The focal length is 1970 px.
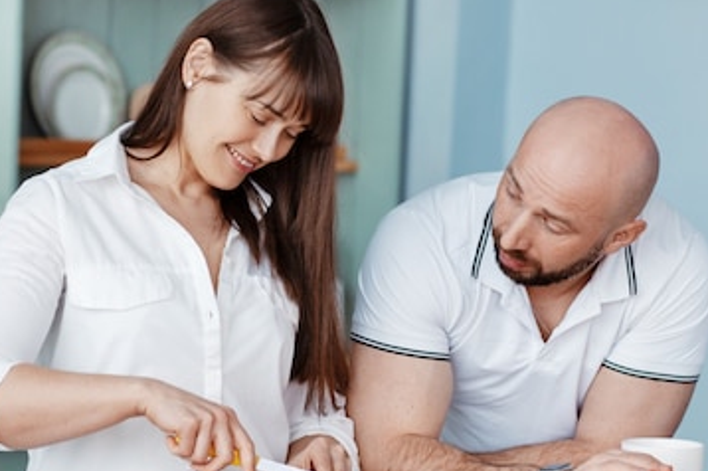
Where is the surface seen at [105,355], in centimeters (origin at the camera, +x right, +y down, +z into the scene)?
(-32, 15, 251)

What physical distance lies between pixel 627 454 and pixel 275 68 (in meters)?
0.69

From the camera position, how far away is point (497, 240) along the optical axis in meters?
2.79

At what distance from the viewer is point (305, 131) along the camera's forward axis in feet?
8.60

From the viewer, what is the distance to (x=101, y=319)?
2.50 metres

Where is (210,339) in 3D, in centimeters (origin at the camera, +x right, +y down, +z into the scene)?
(-19, 14, 258)

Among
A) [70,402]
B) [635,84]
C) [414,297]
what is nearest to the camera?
[70,402]

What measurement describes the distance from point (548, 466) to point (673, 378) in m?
0.25

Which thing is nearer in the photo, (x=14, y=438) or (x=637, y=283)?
(x=14, y=438)

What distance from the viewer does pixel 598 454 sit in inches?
106

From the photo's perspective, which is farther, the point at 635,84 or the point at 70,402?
the point at 635,84

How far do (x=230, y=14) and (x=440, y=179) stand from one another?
232 cm

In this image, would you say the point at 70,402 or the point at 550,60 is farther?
the point at 550,60

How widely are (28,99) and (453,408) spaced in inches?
69.6

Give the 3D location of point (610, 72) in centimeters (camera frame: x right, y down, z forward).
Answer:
(61, -39, 473)

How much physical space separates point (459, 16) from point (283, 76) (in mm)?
2393

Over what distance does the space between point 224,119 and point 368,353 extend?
478 mm

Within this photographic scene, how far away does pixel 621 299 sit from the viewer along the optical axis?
2906mm

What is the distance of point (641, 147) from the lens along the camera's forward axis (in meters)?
2.81

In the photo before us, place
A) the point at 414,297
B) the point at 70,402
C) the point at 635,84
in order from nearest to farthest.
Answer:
the point at 70,402
the point at 414,297
the point at 635,84

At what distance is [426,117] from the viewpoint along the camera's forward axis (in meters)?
4.88

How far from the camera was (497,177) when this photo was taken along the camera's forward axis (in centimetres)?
300

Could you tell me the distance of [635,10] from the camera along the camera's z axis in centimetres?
467
